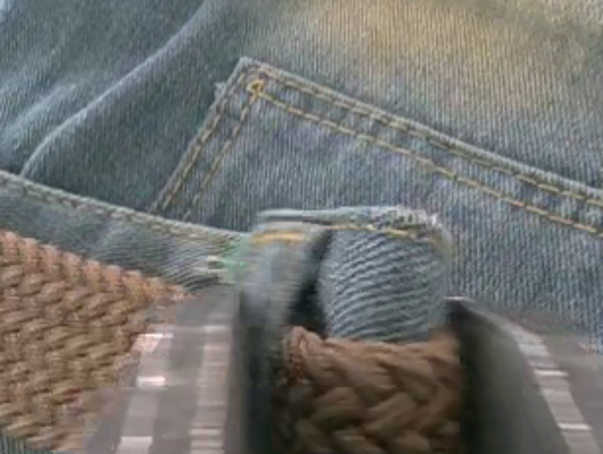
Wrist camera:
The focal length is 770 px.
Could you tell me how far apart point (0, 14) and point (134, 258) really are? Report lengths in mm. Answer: 79 millimeters.
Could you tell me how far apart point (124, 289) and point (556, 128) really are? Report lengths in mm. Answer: 85 millimeters.
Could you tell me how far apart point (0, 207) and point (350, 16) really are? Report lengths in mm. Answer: 85 millimeters.
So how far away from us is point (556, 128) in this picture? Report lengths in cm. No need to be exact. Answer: 14 centimeters.
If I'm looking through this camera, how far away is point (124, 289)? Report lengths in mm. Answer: 110 millimeters.
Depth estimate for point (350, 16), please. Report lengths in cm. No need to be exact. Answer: 17 centimeters.
